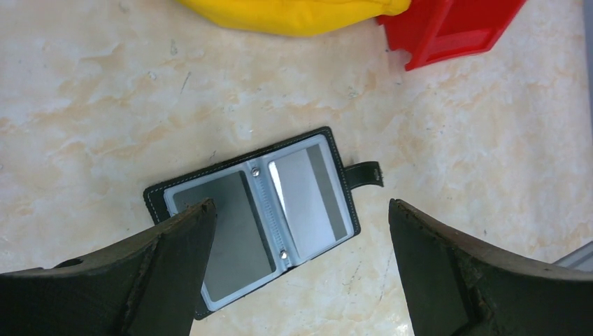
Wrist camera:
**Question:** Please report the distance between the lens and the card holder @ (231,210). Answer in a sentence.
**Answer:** The estimated depth of the card holder @ (231,210) from the camera is 22.4 cm.

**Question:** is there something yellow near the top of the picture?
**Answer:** yes, there's a yellow thing at the top edge.

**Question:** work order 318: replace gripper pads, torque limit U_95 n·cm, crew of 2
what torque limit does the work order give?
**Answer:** the torque limit is U_95 n·cm.

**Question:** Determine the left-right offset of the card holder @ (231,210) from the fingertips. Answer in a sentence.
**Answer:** Measured sideways from the fingers, the position of the card holder @ (231,210) is 5.2 cm to the left.

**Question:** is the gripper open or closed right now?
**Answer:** it's open

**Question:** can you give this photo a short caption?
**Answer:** robot gripper over a marbled tabletop

